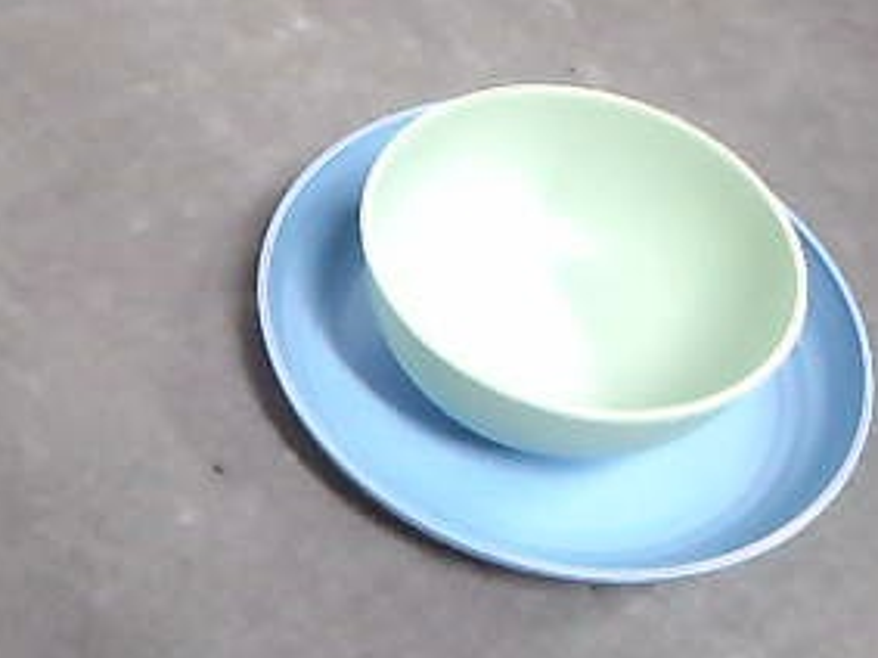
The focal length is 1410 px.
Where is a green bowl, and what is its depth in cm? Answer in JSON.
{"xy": [587, 274], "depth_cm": 49.2}
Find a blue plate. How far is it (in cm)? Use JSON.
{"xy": [702, 501], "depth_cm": 43.6}
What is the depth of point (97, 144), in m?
0.517
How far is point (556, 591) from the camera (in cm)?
42.4
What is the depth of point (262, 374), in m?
0.462
